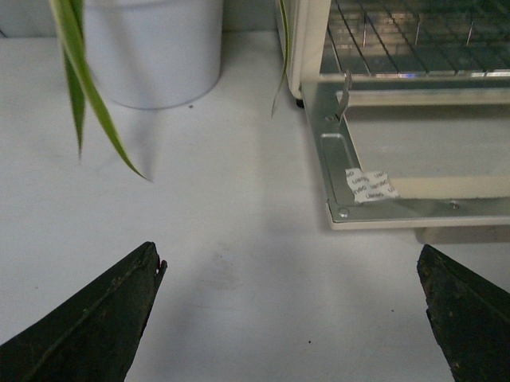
lateral delta fingertips to the oven
Answer in cm. Round it. Answer: right: 12 centimetres
Would the gripper still be short of the oven after advancing 43 centimetres in the direction it points? True or false? Answer: false
In the wrist camera image, does the gripper need to move up or down to point straight at the oven? Answer: up
